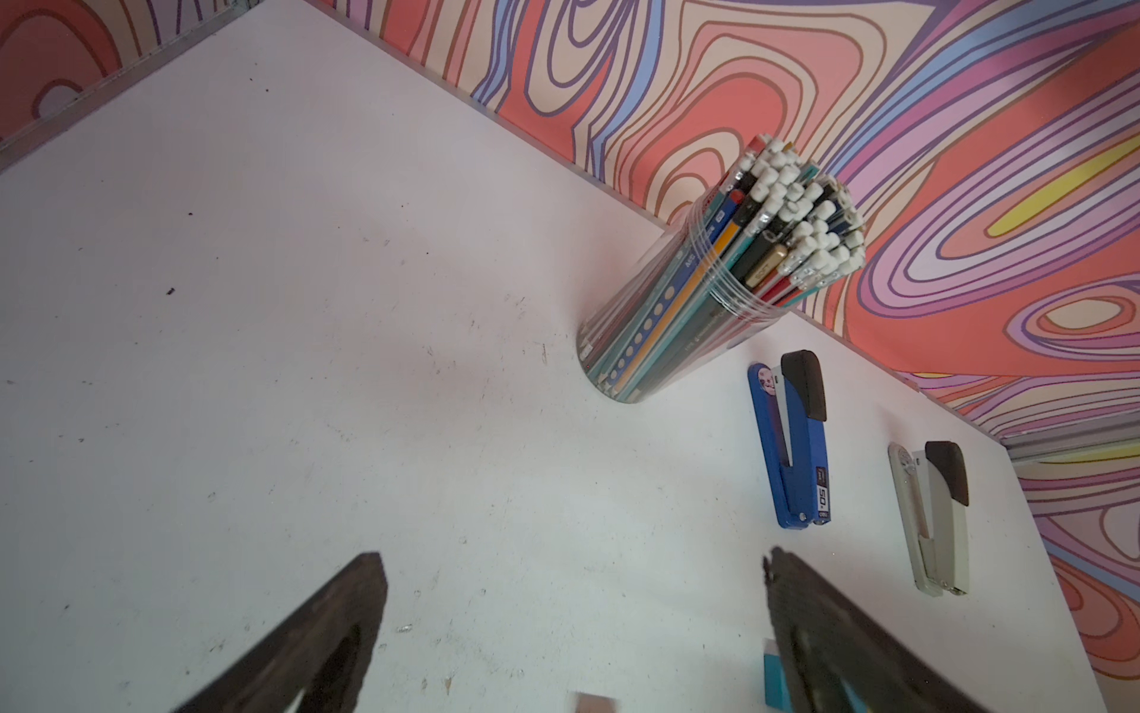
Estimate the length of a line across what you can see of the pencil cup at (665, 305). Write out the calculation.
True size ~ 7.6 cm
Edges: (640, 262), (700, 365)
Size in pixels = sqrt((700 - 640)**2 + (365 - 262)**2) = 119 px
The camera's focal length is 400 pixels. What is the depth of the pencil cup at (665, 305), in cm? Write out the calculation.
Distance = focal length * true size / size in pixels = 400 * 7.6 / 119 = 25.5 cm
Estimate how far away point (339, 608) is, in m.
0.08
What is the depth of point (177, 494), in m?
0.19
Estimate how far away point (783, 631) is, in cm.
8.7
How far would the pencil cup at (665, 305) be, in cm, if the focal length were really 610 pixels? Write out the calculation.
Distance = focal length * true size / size in pixels = 610 * 7.6 / 119 = 39.0 cm
